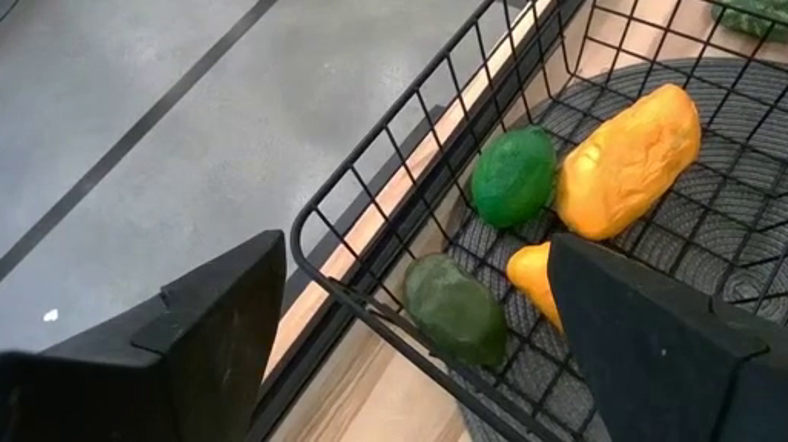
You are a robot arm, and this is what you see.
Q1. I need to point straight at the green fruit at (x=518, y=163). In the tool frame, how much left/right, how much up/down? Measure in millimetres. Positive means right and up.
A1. 75, -48

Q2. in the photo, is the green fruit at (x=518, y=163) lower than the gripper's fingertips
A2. no

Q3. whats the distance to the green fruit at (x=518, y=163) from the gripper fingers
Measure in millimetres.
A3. 221

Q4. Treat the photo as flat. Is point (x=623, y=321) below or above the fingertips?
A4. below

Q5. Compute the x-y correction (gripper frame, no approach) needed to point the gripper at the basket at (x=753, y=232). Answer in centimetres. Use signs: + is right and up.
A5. 22.4, -8.8

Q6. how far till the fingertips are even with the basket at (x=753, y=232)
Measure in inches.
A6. 7.3

